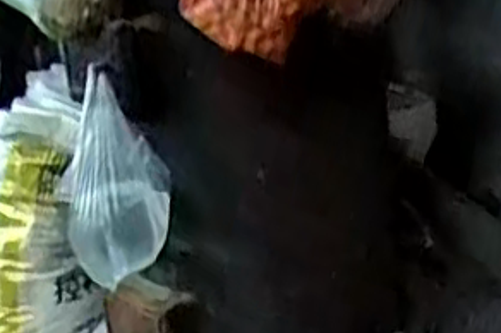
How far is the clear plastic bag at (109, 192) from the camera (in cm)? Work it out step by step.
Endpoints: (90, 66), (112, 290)
Actual size ≈ 28.6 cm
Size in pixels = √((112 − 90)² + (290 − 66)²) = 225 px
Focal length ≈ 990 px
Distance = focal length × actual size / size in pixels = 990 × 28.6 / 225 = 125.8 cm
